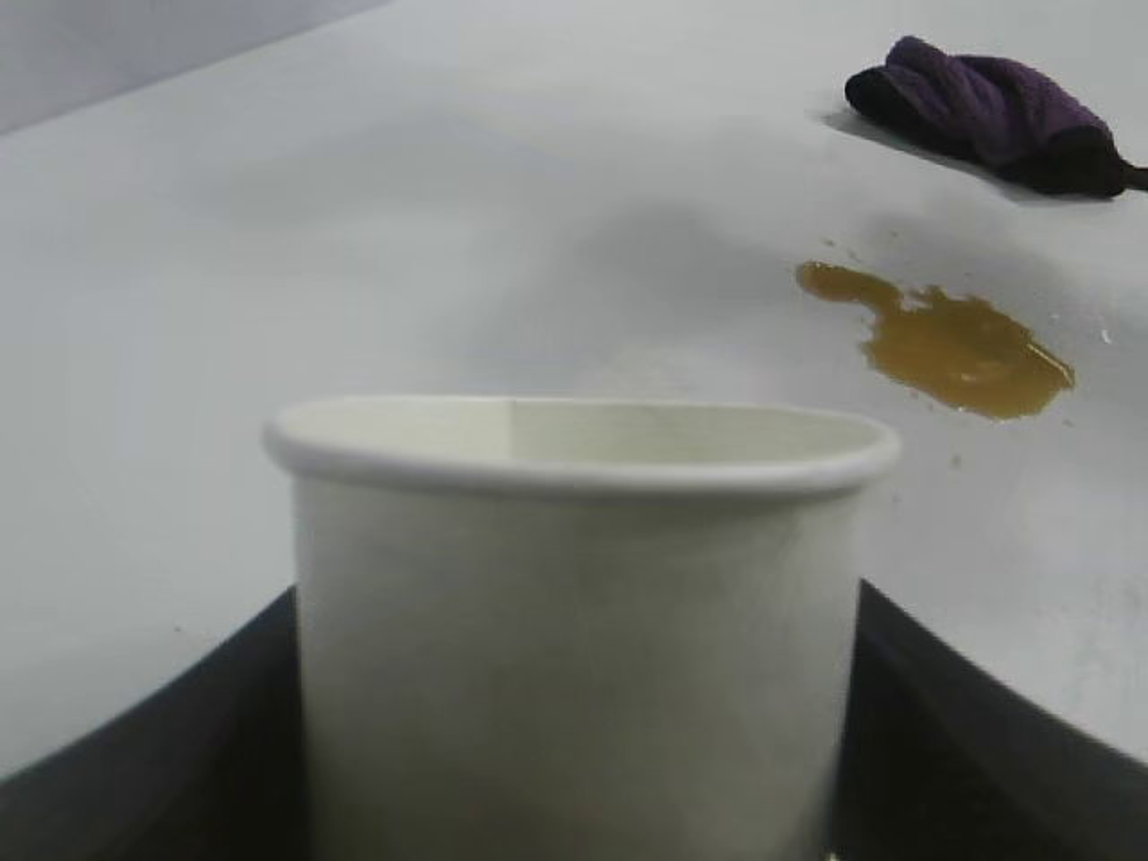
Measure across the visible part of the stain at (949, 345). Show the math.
Physical span ≈ 8.6 cm
Edges: (797, 272), (1055, 396)
Apparent span = √((1055 - 797)² + (396 - 272)²) = 286 px
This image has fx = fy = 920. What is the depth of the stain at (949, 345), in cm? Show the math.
Distance = focal length · physical span / apparent span = 920 · 8.6 / 286 = 27.7 cm
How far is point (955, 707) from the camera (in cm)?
8.3
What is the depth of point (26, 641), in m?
0.169
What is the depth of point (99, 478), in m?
0.201
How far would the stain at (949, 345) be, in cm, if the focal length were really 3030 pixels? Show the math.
Distance = focal length · physical span / apparent span = 3030 · 8.6 / 286 = 91.1 cm
